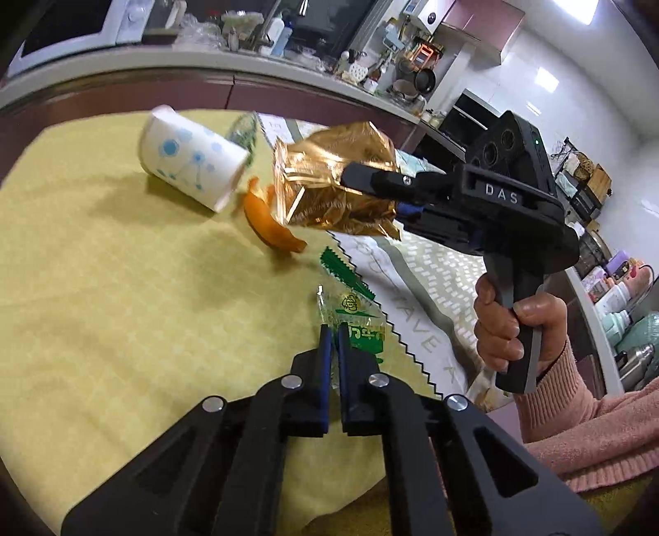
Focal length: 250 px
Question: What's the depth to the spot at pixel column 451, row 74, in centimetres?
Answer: 161.6

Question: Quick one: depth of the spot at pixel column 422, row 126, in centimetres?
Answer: 156.9

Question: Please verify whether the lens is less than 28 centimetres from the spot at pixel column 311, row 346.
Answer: Yes

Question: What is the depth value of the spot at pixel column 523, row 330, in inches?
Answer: 5.2

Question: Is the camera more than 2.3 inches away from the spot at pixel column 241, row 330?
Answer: Yes

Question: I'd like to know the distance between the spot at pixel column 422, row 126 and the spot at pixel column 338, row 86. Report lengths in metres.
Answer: 1.071

